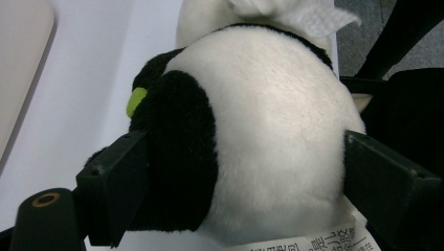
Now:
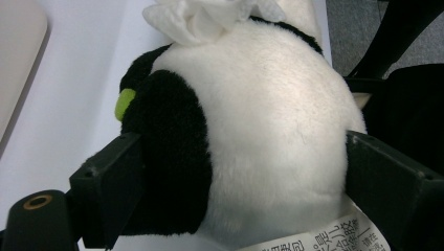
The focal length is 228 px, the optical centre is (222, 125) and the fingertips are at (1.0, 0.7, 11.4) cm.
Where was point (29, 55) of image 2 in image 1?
[36, 54]
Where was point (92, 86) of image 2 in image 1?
[100, 83]
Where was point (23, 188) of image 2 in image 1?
[29, 187]
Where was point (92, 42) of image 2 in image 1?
[100, 39]
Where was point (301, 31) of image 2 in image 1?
[311, 44]
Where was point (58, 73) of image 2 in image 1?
[65, 71]
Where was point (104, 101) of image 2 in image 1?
[112, 99]
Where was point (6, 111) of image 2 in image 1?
[14, 111]
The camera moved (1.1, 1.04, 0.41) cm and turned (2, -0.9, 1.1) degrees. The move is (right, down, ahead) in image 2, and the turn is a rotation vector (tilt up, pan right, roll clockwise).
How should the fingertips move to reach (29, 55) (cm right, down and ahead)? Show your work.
Match in image 1: (36, 54)
Lens distortion: small
With the camera's turn undone = (36, 54) rotated by (-2, 0.9, -1.1) degrees = (42, 67)
Parallax in x = 42 - 29 = 13 px
Pixels from centre = 42 - 222 = -180 px
Depth = (focal length * move right - pixels from centre * move ahead) / parallax = (228 * 1.1 - (-180) * 0.41) / 13 = (250.8 - (-73.8)) / 13 = 324.6 / 13 = 25.0 cm
Right of the camera = (x - centre x) * depth / focal length = (29 - 222) * 25.0 / 228 = -21.2 cm
Down from the camera = (y - centre y) * depth / focal length = (55 - 125) * 25.0 / 228 = -7.7 cm
From the fingertips = (right, down, depth) - fingertips = (-21.2, -7.7, 25.0) - (1.0, 0.7, 11.4) = (-22.2, -8.4, 13.6) cm
Between the fingers? no
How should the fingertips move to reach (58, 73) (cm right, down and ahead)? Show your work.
Match in image 1: (65, 71)
Lens distortion: small
With the camera's turn undone = (65, 71) rotated by (-2, 0.9, -1.1) degrees = (70, 83)
Parallax in x = 70 - 58 = 12 px
Pixels from centre = 70 - 222 = -152 px
Depth = (focal length * move right - pixels from centre * move ahead) / parallax = (228 * 1.1 - (-152) * 0.41) / 12 = (250.8 - (-62.32)) / 12 = 313.12 / 12 = 26.1 cm
Right of the camera ~ -19.0 cm
Down from the camera ~ -6.0 cm
From the fingertips = (right, down, depth) - fingertips = (-19.0, -6.0, 26.1) - (1.0, 0.7, 11.4) = (-20.0, -6.7, 14.7) cm
Between the fingers? no
